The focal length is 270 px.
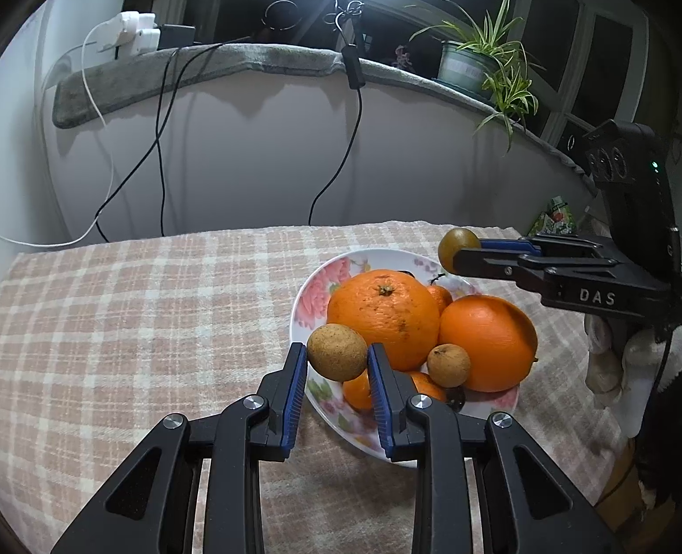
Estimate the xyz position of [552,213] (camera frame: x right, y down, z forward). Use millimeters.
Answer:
(648, -198, 626)

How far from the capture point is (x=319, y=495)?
116 millimetres

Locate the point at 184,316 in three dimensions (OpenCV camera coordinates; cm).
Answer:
(-11.9, 2.9, 18.1)

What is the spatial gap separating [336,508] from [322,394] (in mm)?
72

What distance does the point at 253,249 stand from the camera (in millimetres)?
250

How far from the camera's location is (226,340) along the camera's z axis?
0.177 meters

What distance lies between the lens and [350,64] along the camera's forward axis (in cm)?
27.6

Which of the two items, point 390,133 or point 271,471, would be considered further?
point 390,133

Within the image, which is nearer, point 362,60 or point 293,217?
point 362,60

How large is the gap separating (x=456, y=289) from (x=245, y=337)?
0.597ft

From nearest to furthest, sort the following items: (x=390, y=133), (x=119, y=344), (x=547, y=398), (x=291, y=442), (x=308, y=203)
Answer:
(x=291, y=442)
(x=119, y=344)
(x=547, y=398)
(x=390, y=133)
(x=308, y=203)

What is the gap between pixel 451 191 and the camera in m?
0.520

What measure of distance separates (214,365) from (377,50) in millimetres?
1180

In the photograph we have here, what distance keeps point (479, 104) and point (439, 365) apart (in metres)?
0.478

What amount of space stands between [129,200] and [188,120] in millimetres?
162

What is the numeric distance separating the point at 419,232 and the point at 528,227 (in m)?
0.628

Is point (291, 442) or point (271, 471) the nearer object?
point (291, 442)

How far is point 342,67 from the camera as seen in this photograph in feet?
0.919

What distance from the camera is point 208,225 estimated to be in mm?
413

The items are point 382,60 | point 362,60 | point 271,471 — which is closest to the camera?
point 271,471

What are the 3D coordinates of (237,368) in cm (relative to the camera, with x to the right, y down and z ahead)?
(-6.9, 6.1, 16.5)

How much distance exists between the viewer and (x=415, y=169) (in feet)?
1.506

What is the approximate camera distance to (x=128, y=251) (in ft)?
0.675
